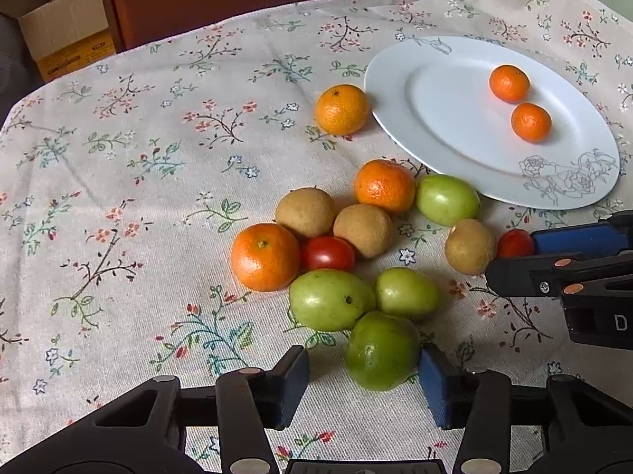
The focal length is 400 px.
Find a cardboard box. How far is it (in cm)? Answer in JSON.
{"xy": [65, 34], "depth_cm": 31.6}
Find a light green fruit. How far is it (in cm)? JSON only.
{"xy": [329, 300], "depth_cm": 15.9}
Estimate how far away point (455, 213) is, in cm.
20.1
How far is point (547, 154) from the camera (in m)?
0.255
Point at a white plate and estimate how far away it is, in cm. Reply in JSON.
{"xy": [434, 102], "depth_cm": 27.0}
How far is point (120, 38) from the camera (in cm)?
28.4
